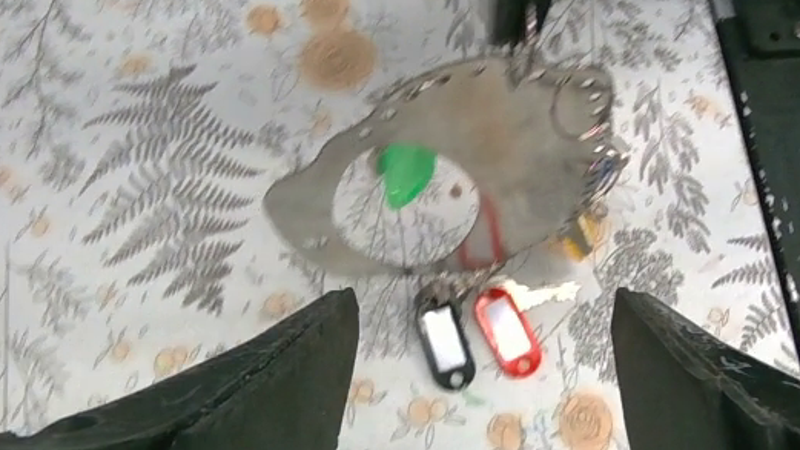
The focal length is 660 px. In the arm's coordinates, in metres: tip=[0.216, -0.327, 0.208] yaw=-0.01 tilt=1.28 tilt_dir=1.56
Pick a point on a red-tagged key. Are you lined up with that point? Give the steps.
Red-tagged key: at (507, 330)
Where the gripper would land if lowered vertically: (483, 414)
Error right in the picture ≈ 0.013 m
Error up in the picture ≈ 0.042 m
Picture right, in the arm's axes = (cos(yaw), sin(yaw)) = (cos(-0.01), sin(-0.01)) = (1.000, -0.010)
Picture up, in the arm's axes = (-sin(yaw), cos(yaw)) = (0.010, 1.000)
Move = error right × picture right + error up × picture up = 0.013 × (1.000, -0.010) + 0.042 × (0.010, 1.000) = (0.013, 0.042) m
New position = tip + move = (0.216, -0.327) + (0.013, 0.042) = (0.229, -0.285) m
Distance to move = √(0.013² + 0.042²) = 0.044 m
Lined up (within 0.02 m)? 0.044 ≥ 0.02, so no
